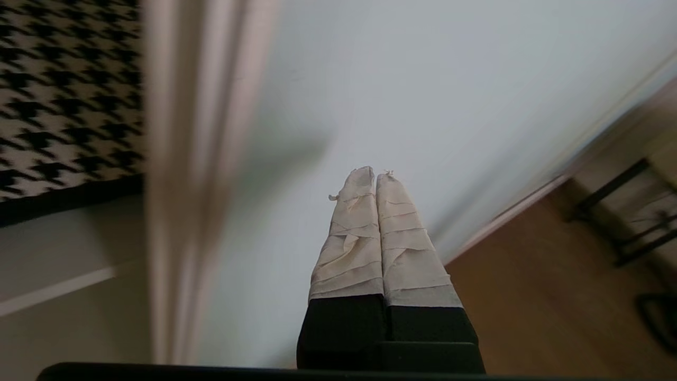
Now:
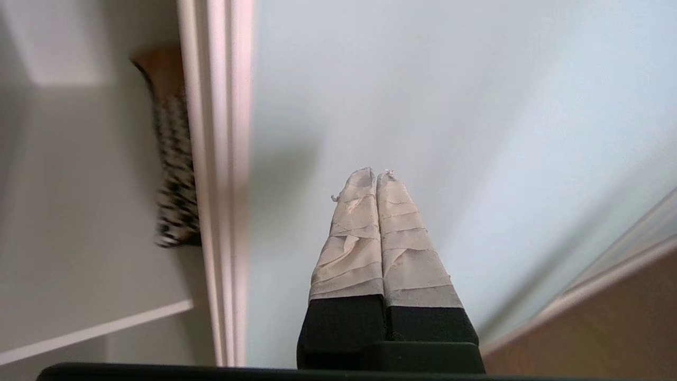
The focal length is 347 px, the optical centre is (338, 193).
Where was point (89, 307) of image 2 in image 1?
out of view
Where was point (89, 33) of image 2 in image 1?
out of view
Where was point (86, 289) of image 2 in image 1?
out of view
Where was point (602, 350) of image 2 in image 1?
[468, 298]
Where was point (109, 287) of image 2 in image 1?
out of view
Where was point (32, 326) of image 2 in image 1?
out of view
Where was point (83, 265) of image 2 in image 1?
out of view
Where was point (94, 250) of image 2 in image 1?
out of view
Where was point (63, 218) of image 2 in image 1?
out of view
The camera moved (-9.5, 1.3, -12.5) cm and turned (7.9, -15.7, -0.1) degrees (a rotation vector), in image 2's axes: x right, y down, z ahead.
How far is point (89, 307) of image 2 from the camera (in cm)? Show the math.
Match in image 1: out of view, so can't triangulate
Depth by eye ~ 35.0 cm
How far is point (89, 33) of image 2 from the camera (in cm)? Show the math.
Match in image 1: out of view, so can't triangulate
Depth by eye ~ 52.8 cm
